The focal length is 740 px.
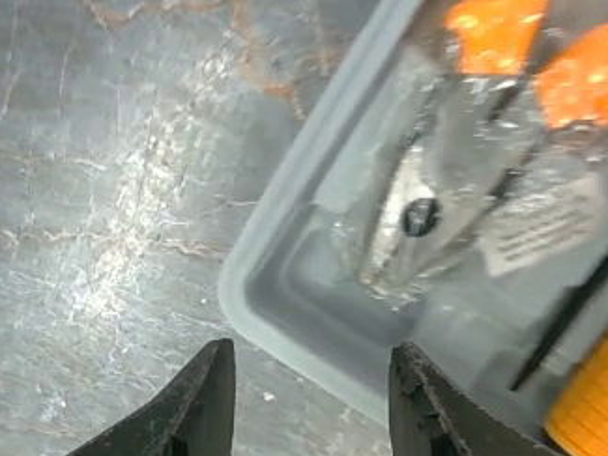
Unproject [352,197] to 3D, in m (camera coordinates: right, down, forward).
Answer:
(0.013, -0.008, 0.195)

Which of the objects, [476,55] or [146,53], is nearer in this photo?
[476,55]

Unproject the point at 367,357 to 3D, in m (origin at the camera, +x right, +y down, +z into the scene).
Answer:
(0.018, 0.037, 0.206)

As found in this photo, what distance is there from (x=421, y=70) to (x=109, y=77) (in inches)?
3.39

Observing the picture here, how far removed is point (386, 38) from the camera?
17.3cm

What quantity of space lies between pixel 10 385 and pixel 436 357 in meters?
0.129

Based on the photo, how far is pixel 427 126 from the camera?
17.4cm

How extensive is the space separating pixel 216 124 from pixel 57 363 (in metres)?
0.087

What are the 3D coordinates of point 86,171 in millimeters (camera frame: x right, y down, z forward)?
(-61, -16, 208)

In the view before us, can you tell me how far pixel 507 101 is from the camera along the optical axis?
0.548 ft

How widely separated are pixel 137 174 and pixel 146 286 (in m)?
0.032

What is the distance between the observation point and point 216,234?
206 millimetres

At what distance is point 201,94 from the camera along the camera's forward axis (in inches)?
7.89

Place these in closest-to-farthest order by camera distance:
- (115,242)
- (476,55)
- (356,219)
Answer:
(476,55) < (356,219) < (115,242)

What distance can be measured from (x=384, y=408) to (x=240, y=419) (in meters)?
0.043

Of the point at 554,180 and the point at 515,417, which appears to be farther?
the point at 515,417

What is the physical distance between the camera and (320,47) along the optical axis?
19.4cm

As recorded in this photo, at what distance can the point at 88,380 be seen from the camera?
0.219 meters

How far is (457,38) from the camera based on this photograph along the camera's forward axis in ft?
0.545

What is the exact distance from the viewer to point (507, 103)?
16.7cm

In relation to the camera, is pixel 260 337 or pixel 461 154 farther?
pixel 260 337

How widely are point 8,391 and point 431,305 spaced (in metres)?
0.131

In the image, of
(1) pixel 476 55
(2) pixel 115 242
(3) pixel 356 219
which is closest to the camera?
(1) pixel 476 55
